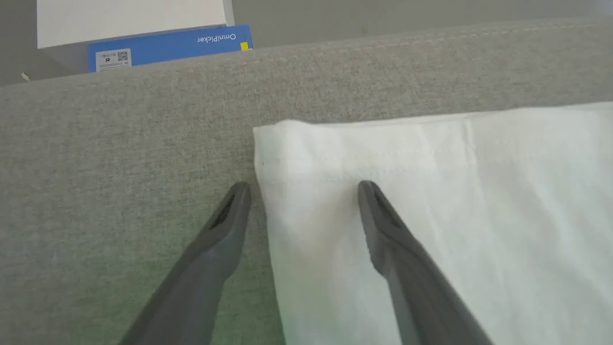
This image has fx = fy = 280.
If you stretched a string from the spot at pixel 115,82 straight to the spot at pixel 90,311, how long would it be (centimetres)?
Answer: Roughly 9cm.
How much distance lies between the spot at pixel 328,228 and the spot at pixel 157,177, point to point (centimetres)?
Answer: Roughly 7cm.
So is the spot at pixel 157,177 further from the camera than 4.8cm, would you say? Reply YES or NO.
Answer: YES.
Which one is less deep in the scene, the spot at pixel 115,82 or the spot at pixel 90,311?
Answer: The spot at pixel 90,311.
